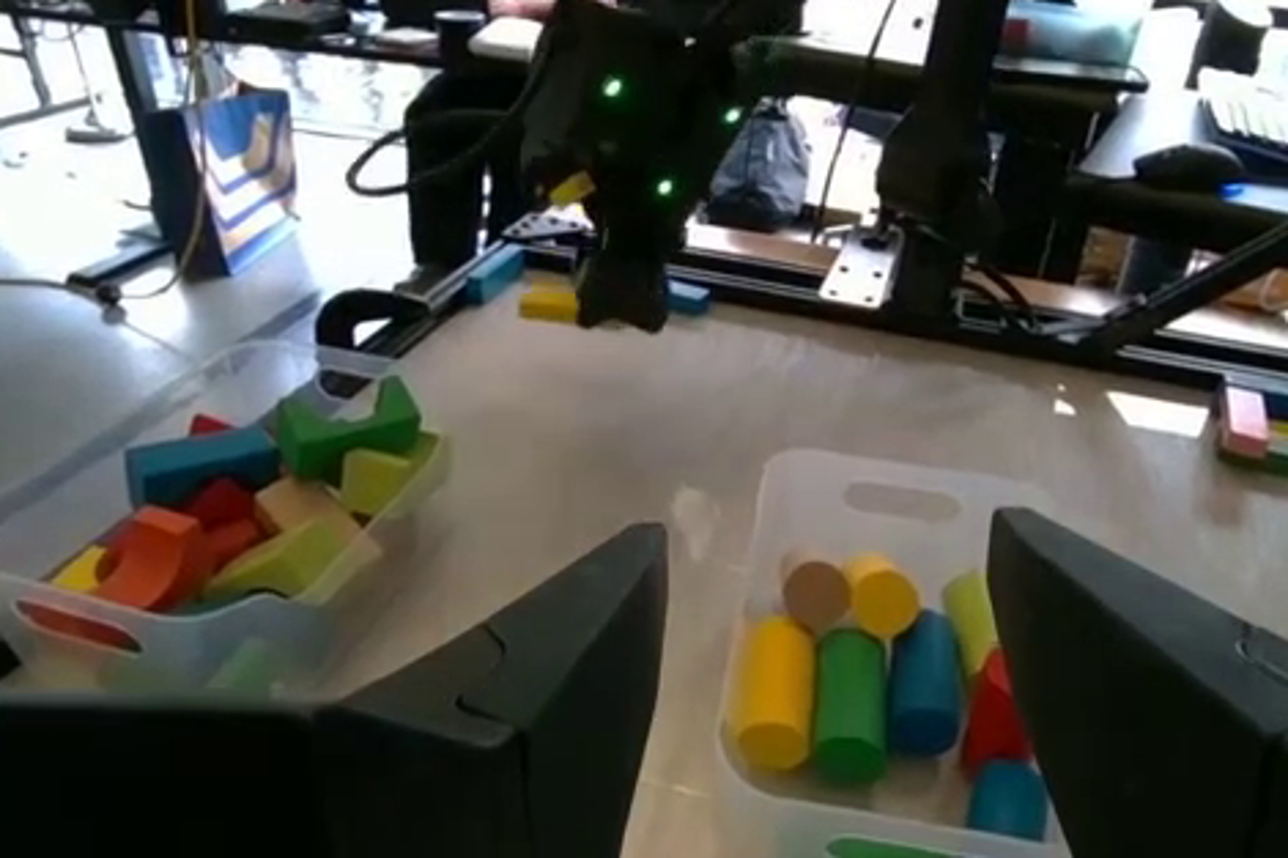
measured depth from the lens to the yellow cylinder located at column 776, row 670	0.37 metres
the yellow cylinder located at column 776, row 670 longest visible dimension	0.06 metres
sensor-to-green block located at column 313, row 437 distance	0.41 metres
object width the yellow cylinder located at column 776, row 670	0.03 metres
